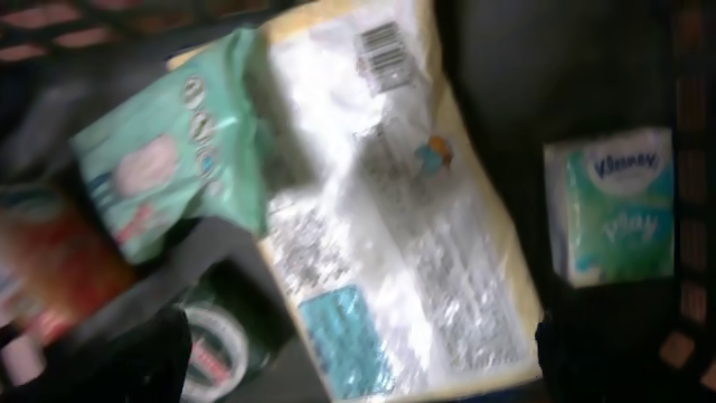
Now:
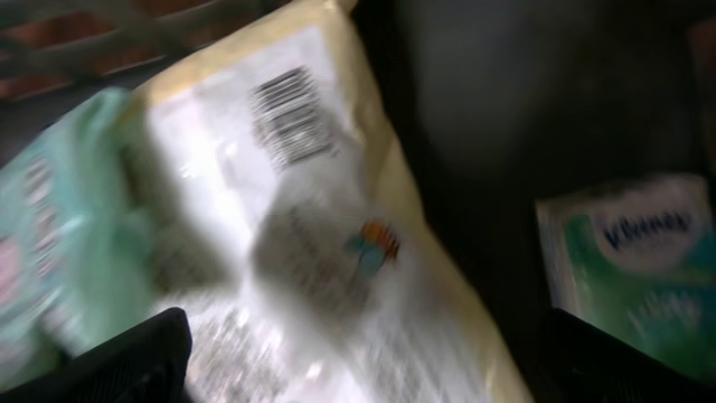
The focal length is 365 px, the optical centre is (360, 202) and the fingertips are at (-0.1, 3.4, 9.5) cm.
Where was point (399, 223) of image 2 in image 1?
[452, 140]
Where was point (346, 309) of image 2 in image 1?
[406, 204]
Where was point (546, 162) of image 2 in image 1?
[555, 114]
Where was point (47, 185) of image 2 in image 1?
[203, 94]
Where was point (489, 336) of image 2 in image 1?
[508, 229]
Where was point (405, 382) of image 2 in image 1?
[442, 262]
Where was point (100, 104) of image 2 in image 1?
[238, 39]
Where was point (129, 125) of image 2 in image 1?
[258, 56]
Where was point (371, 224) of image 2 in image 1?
[435, 138]
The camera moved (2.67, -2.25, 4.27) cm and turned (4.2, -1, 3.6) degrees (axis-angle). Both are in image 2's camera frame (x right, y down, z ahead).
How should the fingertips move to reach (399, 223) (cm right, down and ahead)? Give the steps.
Same point in image 1: (452, 140)
Lens distortion: small
Without the rotation = (452, 140) rotated by (-4.2, 1, -3.6) degrees = (455, 161)
Disparity in y = 161 - 223 = -62 px
Pixels from centre = 161 - 202 = -41 px
Depth = (focal length * move down - pixels from centre * move ahead) / disparity = (365 * (-2.25) - (-41) * 4.27) / (-62) = (-821.25 - (-175.07)) / (-62) = -646.18 / (-62) = 10.4 cm
Right of the camera = (x - centre x) * depth / focal length = (399 - 360) * 10.4 / 365 = 1.1 cm
Down from the camera = (y - centre y) * depth / focal length = (223 - 202) * 10.4 / 365 = 0.6 cm
From the fingertips = (right, down, depth) - fingertips = (1.1, 0.6, 10.4) - (-0.1, 3.4, 9.5) = (1.2, -2.8, 0.9) cm
Between the fingers? no
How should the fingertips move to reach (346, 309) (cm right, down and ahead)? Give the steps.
Same point in image 1: (406, 204)
Lens distortion: small
Without the rotation = (406, 204) rotated by (-4.2, 1, -3.6) degrees = (414, 228)
Disparity in y = 228 - 309 = -81 px
Pixels from centre = 228 - 202 = 26 px
Depth = (focal length * move down - pixels from centre * move ahead) / disparity = (365 * (-2.25) - 26 * 4.27) / (-81) = (-821.25 - 111.02) / (-81) = -932.27 / (-81) = 11.5 cm
Right of the camera = (x - centre x) * depth / focal length = (346 - 360) * 11.5 / 365 = -0.4 cm
Down from the camera = (y - centre y) * depth / focal length = (309 - 202) * 11.5 / 365 = 3.4 cm
From the fingertips = (right, down, depth) - fingertips = (-0.4, 3.4, 11.5) - (-0.1, 3.4, 9.5) = (-0.3, 0.0, 2.0) cm
Between the fingers? no
